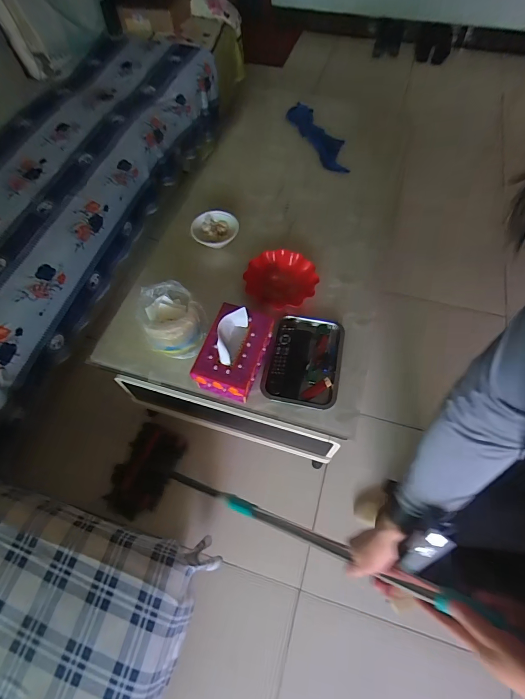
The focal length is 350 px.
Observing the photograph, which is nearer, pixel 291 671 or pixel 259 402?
pixel 259 402

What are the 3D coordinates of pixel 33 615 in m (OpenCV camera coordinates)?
(-0.454, 0.527, 0.701)

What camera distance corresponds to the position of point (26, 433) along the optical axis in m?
1.178

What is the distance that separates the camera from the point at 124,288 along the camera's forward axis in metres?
1.579

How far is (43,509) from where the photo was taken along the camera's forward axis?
2.741 ft

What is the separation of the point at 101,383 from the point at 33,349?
262mm

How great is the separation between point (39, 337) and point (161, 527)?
2.505ft

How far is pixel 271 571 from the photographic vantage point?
1.149 metres

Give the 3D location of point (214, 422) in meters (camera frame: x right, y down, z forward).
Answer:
(-0.163, 0.245, 1.191)

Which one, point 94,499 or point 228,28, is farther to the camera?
point 228,28

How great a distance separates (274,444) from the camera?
1181mm

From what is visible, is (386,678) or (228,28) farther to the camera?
(228,28)

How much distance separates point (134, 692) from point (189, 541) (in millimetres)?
546

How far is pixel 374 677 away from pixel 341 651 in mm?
132

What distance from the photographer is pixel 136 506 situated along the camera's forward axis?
1.192 metres

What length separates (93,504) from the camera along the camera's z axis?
1233 millimetres

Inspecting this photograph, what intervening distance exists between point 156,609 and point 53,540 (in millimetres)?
272

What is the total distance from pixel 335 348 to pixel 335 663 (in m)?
1.269

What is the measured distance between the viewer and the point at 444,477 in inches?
15.34

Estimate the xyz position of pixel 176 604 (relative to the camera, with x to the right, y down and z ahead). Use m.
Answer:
(-0.186, 0.553, 0.767)

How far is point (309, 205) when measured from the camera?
4.092 ft

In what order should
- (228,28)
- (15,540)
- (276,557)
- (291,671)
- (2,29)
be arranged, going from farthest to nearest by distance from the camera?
(228,28)
(2,29)
(291,671)
(276,557)
(15,540)

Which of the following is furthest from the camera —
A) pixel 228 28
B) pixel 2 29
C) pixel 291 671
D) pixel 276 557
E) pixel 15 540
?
pixel 228 28
